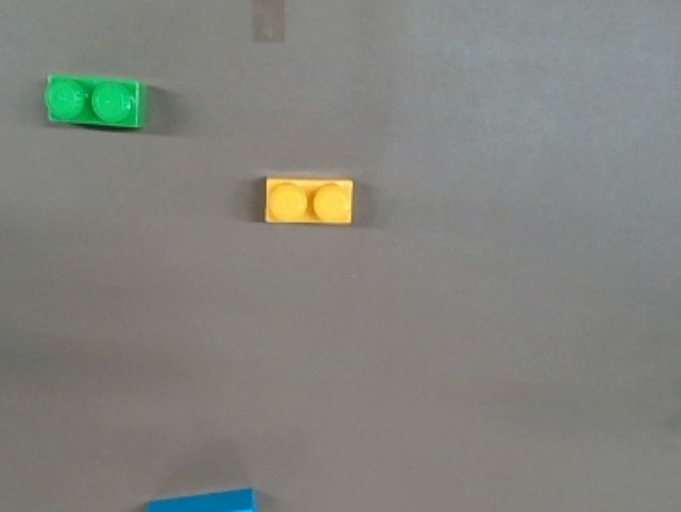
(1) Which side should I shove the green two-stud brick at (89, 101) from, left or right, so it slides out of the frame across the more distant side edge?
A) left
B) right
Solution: A
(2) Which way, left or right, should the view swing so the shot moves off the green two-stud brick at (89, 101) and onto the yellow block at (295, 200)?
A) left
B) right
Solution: B
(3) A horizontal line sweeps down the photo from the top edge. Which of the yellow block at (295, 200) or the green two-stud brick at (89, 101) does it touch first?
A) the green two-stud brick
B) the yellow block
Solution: A
